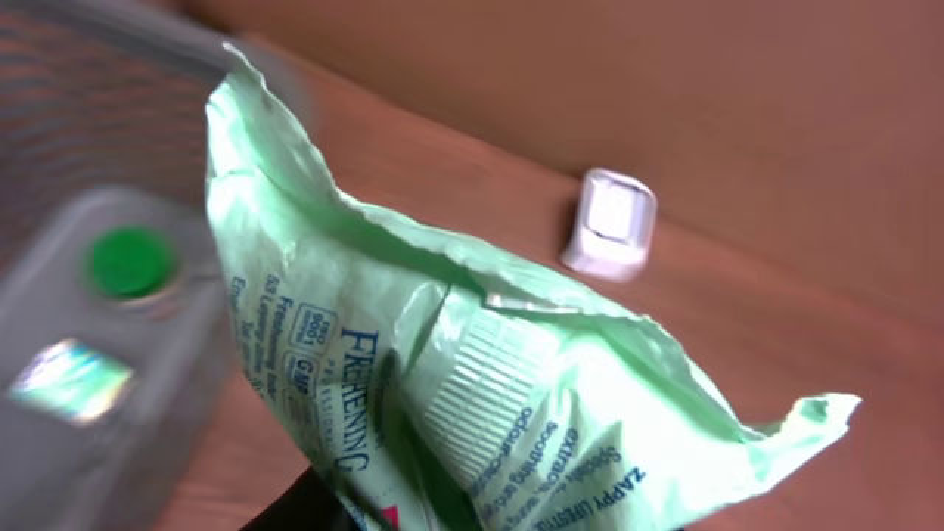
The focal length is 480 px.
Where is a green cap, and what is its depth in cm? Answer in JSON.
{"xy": [133, 260], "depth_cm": 42.4}
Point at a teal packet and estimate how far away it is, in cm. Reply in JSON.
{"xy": [549, 415], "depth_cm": 6.7}
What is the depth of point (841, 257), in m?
0.72
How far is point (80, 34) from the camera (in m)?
0.36
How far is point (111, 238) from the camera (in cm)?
42.6
